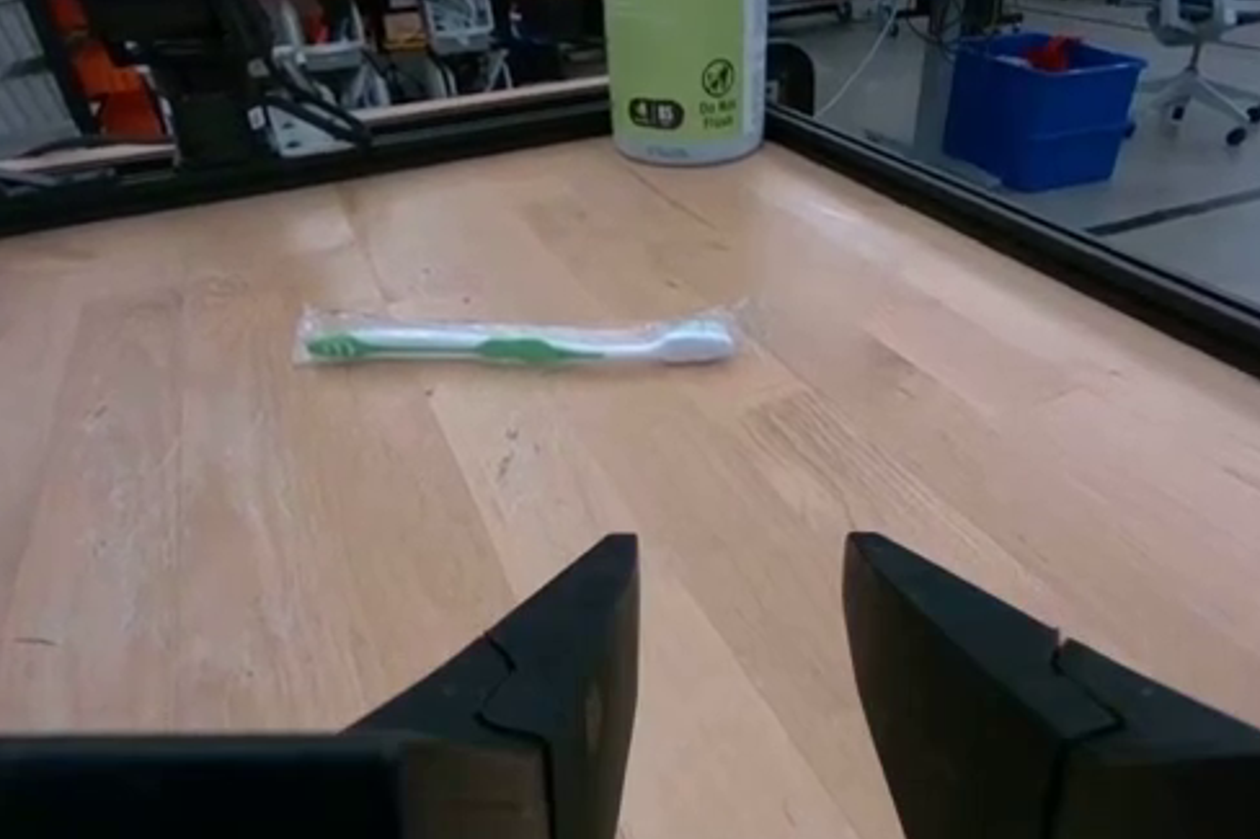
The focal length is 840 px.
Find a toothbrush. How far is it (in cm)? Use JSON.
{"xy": [688, 342], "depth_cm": 35.7}
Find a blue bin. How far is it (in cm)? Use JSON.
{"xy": [1036, 122], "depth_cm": 250.5}
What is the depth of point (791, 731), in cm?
20.9
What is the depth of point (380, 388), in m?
0.347
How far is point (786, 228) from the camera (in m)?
0.470
